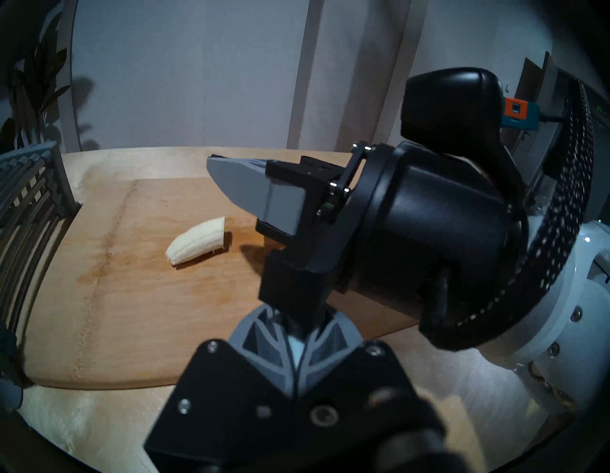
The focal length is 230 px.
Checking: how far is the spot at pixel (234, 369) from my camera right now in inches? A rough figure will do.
roughly 3 inches
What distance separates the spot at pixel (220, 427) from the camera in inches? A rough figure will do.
roughly 2 inches
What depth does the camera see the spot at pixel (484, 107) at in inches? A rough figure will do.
roughly 3 inches
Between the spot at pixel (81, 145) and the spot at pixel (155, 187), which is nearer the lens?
the spot at pixel (155, 187)
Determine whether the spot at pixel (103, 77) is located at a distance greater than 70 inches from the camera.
no
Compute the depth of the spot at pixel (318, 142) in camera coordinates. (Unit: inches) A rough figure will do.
roughly 68 inches
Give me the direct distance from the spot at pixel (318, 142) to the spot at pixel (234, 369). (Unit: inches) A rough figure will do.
roughly 72 inches
